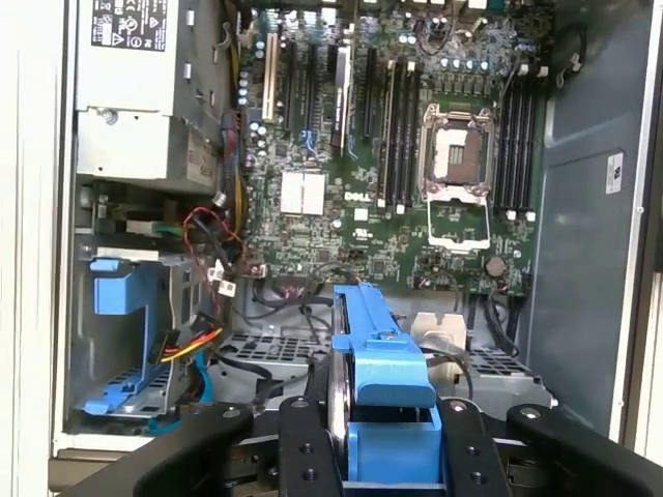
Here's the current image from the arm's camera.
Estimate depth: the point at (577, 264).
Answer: About 0.361 metres
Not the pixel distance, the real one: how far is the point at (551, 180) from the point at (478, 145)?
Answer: About 0.083 metres
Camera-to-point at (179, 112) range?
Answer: About 0.295 metres
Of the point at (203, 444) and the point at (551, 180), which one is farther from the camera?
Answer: The point at (551, 180)
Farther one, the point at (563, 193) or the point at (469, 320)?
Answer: The point at (469, 320)
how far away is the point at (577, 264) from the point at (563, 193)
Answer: About 0.078 metres
